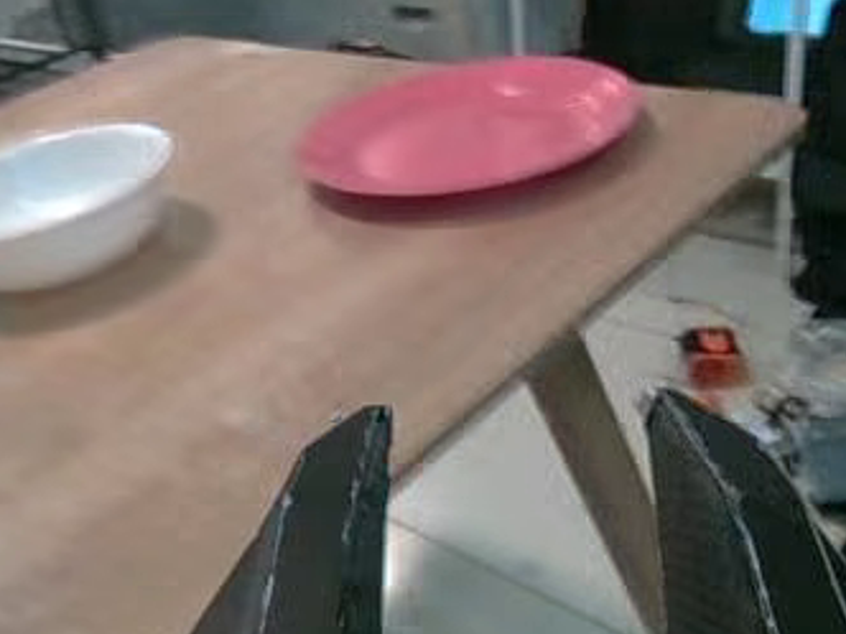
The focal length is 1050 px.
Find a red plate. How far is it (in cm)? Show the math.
Pixel: (487, 123)
Edges: (300, 151), (640, 102)
Span in the image = sqrt((640 - 300)^2 + (151 - 102)^2) = 344 px
True span ≈ 20.1 cm
Distance = focal length * true span / span in the image = 1050 * 20.1 / 344 = 61.4 cm
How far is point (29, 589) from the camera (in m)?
0.362
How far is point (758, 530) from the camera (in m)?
0.080
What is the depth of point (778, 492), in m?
0.085
